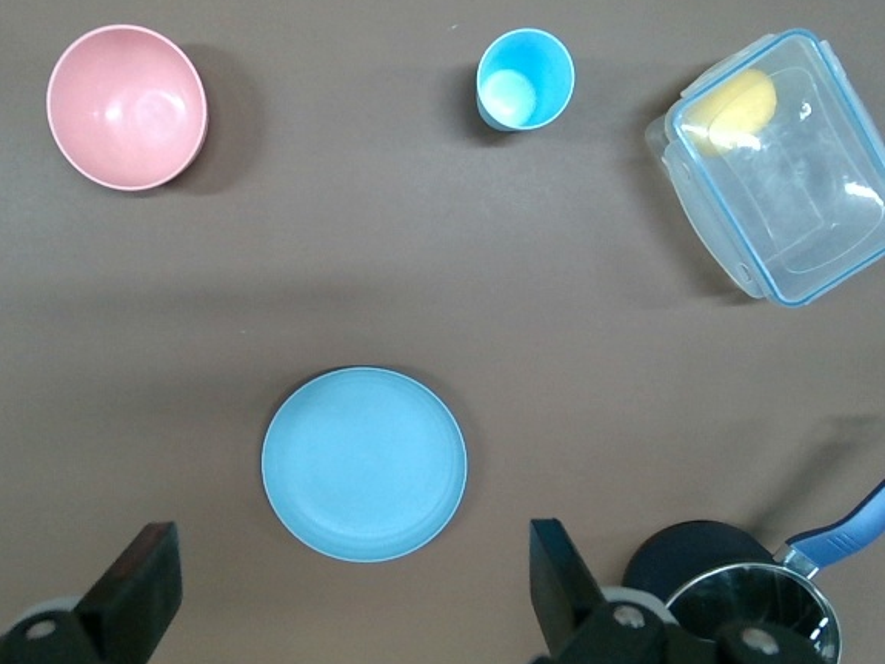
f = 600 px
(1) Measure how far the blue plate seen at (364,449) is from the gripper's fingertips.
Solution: Around 439 mm to the blue plate seen at (364,449).
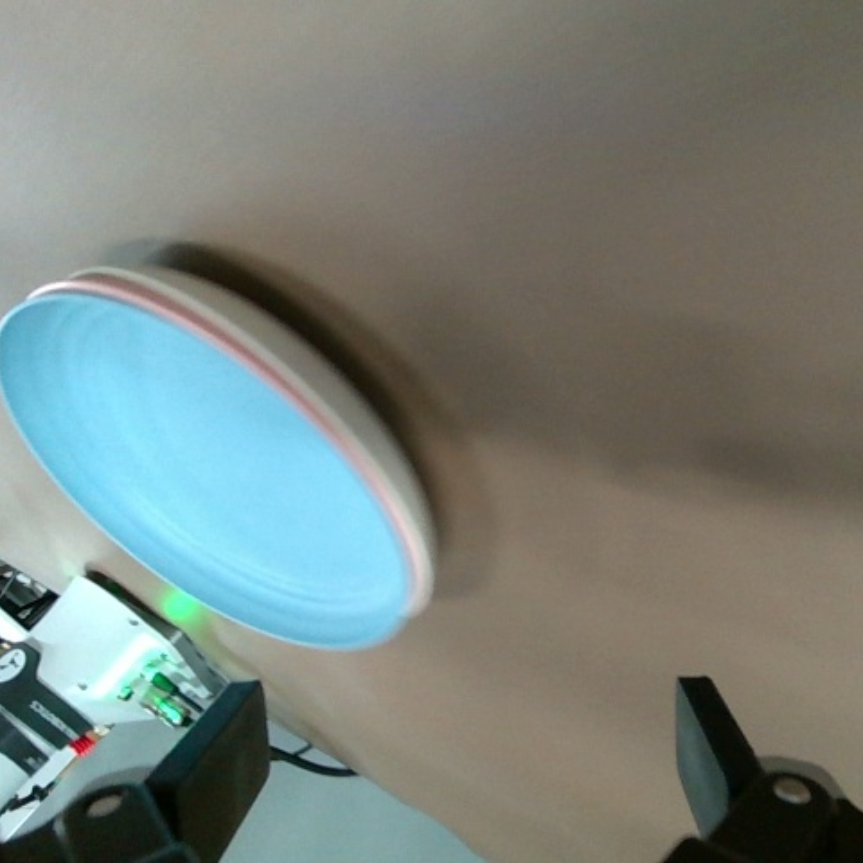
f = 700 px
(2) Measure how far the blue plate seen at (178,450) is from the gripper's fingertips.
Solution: Around 261 mm to the blue plate seen at (178,450).
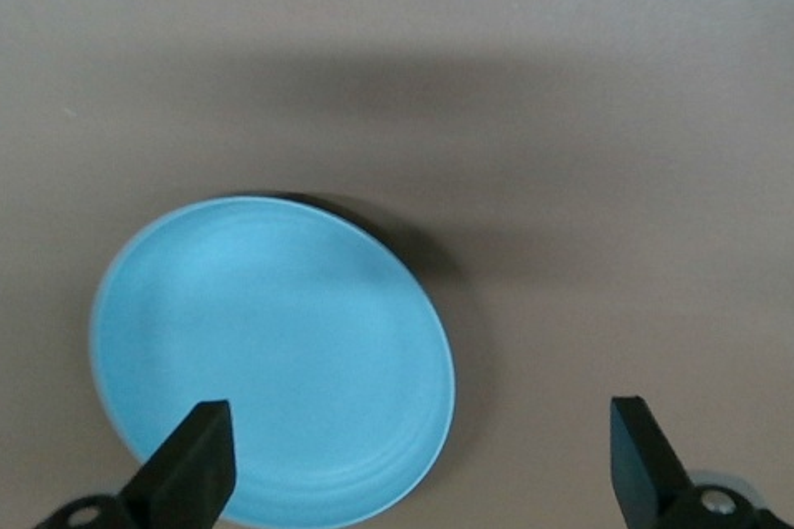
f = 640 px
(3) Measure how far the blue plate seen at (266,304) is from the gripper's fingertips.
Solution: Around 214 mm to the blue plate seen at (266,304).
